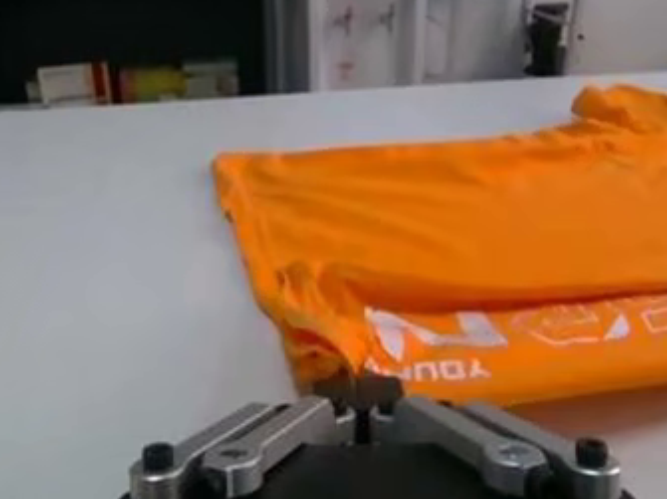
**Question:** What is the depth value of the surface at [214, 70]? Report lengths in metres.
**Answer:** 1.777

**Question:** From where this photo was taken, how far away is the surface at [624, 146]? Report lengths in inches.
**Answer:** 19.9

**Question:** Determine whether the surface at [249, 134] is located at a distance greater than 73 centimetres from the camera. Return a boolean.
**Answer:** False

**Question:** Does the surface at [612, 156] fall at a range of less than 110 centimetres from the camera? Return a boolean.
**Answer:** True

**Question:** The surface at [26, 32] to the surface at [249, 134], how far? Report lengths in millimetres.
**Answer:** 1443

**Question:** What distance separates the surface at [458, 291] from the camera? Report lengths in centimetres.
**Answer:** 32.9

